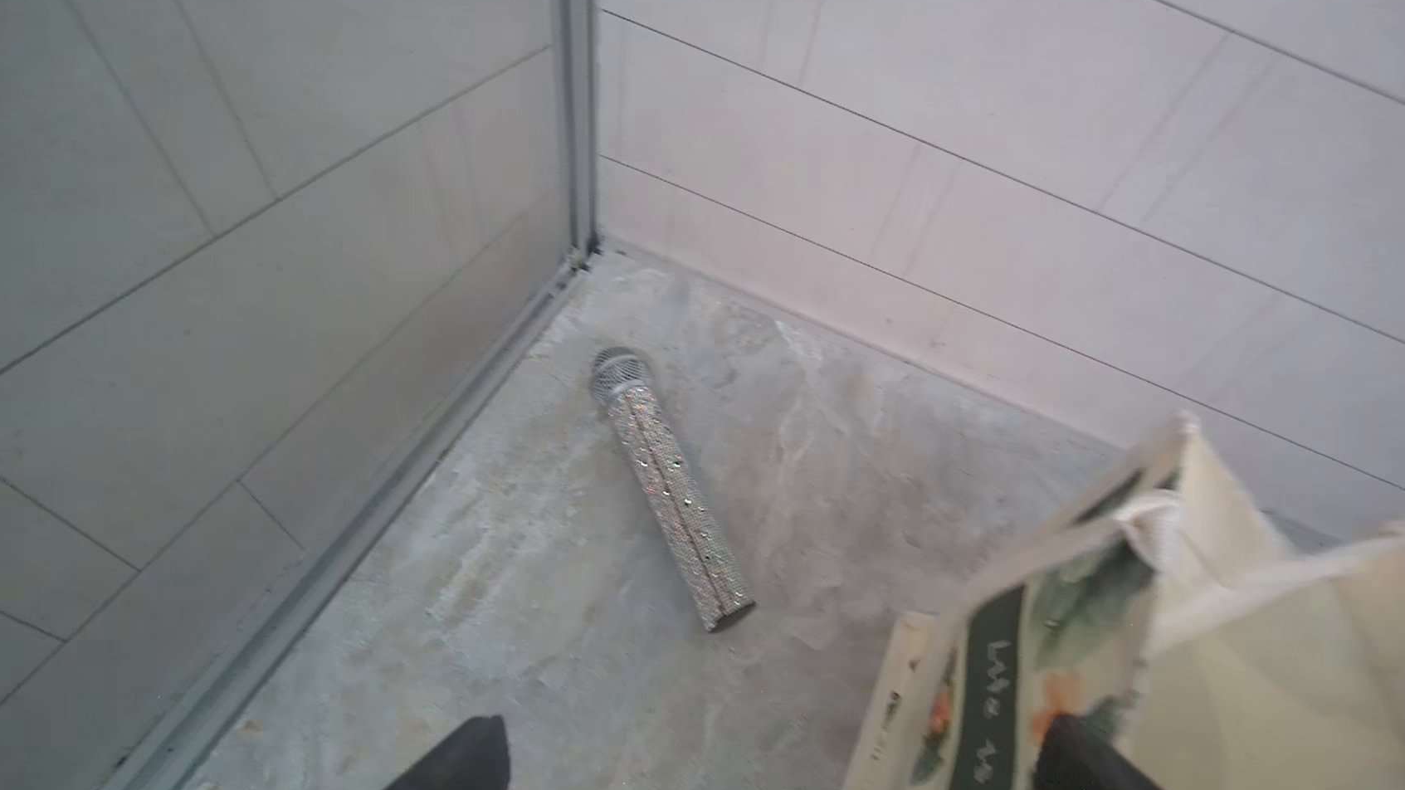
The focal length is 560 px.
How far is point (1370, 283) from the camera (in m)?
0.435
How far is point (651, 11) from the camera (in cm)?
44.3
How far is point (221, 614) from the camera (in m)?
0.325
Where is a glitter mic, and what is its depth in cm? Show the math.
Pixel: (620, 382)
Opposite edges: (606, 349), (735, 619)
Apparent span = √((735 − 606)² + (619 − 349)²) = 299 px
True span ≈ 21.3 cm
Distance from the camera = focal length × true span / apparent span = 560 × 21.3 / 299 = 39.9 cm
